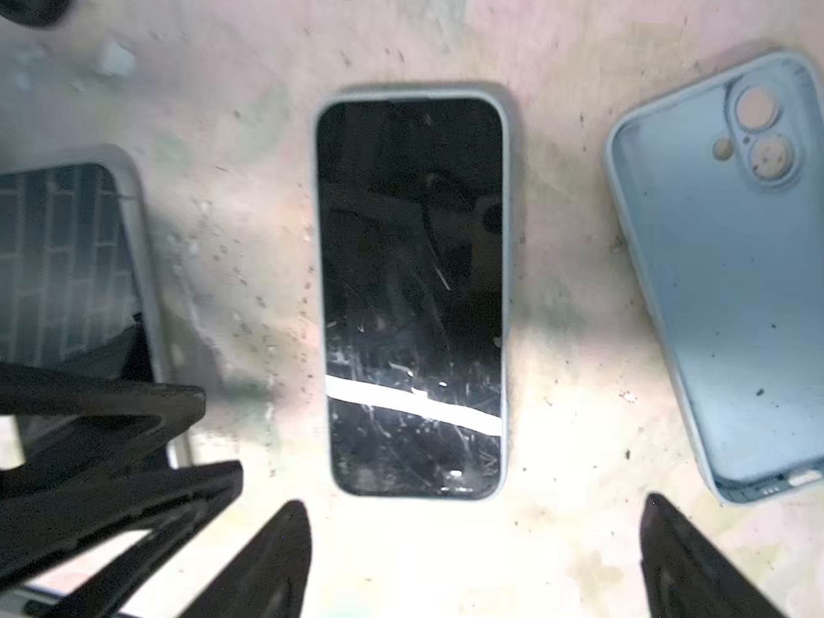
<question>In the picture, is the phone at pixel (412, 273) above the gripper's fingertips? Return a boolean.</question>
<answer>True.</answer>
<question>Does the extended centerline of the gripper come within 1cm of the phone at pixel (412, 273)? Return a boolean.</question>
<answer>False</answer>
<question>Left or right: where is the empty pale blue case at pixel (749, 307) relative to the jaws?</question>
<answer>Right.</answer>
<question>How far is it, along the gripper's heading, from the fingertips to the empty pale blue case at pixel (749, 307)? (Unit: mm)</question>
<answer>Roughly 82mm.</answer>
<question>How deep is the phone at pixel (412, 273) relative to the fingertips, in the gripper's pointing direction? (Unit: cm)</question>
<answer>Roughly 8.8cm.</answer>
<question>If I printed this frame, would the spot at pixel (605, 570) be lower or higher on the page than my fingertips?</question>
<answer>Lower.</answer>
